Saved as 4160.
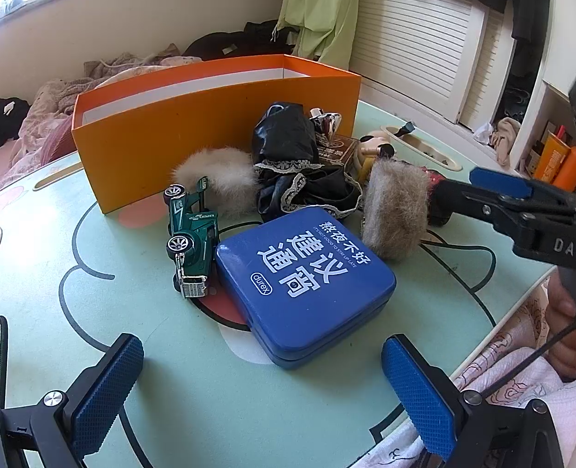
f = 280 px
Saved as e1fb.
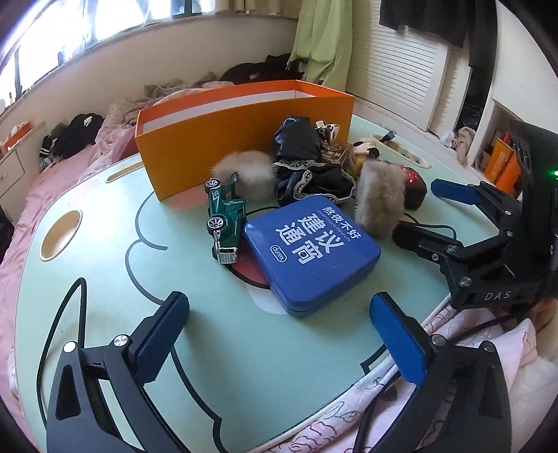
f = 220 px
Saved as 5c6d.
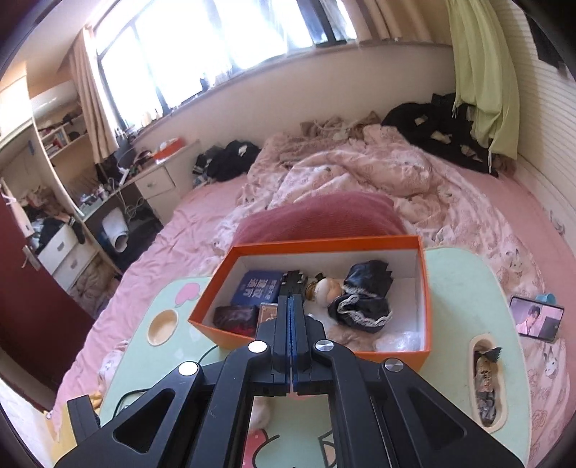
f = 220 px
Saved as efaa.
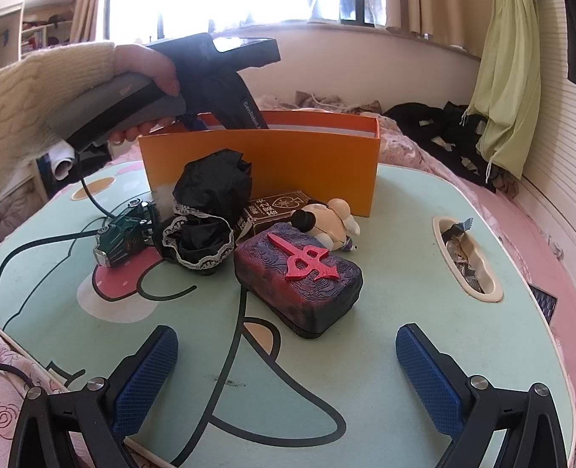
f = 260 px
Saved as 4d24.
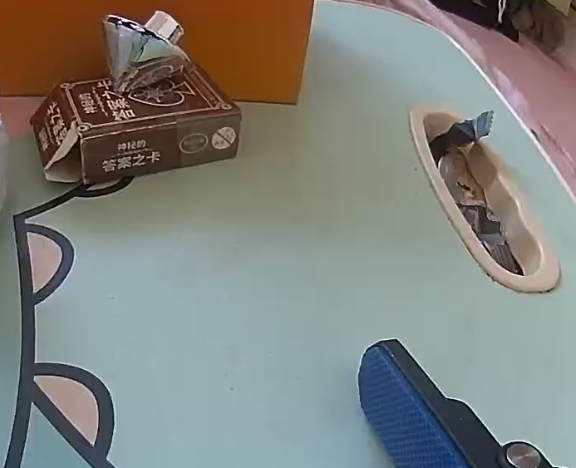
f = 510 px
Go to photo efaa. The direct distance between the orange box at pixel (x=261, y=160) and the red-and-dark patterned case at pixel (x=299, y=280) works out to 127 millimeters.
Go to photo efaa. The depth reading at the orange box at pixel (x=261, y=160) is 207 millimeters.
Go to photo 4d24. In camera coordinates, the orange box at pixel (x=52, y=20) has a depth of 165 millimeters.
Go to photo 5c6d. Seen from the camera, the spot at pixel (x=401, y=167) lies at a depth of 570 millimeters.
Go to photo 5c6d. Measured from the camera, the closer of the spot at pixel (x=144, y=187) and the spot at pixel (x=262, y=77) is the spot at pixel (x=262, y=77).
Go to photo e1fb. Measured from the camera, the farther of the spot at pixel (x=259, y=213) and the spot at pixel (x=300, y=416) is the spot at pixel (x=259, y=213).
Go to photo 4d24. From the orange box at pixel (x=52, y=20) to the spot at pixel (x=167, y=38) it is 49 millimeters.
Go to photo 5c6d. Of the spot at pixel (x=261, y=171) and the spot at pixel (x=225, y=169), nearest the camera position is the spot at pixel (x=261, y=171).
